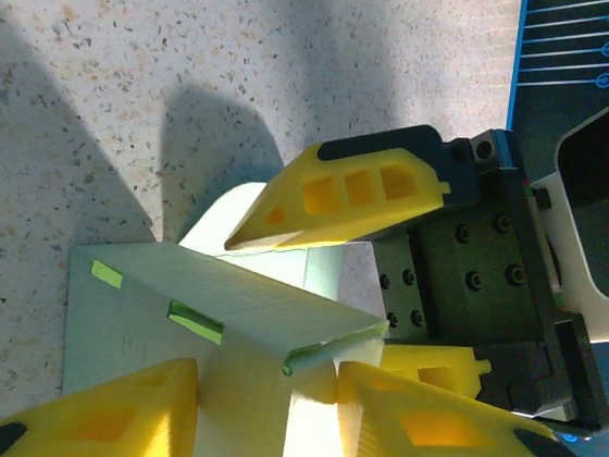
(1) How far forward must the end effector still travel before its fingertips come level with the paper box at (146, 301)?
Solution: approximately 2.2 cm
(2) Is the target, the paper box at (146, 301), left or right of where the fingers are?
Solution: left
